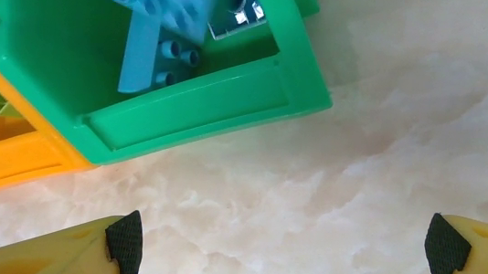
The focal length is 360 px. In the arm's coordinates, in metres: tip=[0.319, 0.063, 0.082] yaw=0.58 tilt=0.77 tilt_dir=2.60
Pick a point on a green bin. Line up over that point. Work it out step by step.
Green bin: at (198, 107)
Spot straight below the gripper: (344, 212)
Gap right in the image ≈ -0.049 m
Gap up in the image ≈ 0.043 m
Image right, in the arm's axes = (cos(yaw), sin(yaw)) = (cos(0.58), sin(0.58)) = (0.836, 0.548)
Image up, in the arm's axes = (-sin(yaw), cos(yaw)) = (-0.548, 0.836)
Move = gap right × image right + gap up × image up = -0.049 × (0.836, 0.548) + 0.043 × (-0.548, 0.836) = (-0.065, 0.009) m
New position = tip + move = (0.319, 0.063) + (-0.065, 0.009) = (0.254, 0.072) m
Length of the move = √((-0.065)² + 0.009²) = 0.066 m
Lined up before the move (within 0.02 m)? 0.066 ≥ 0.02, so no
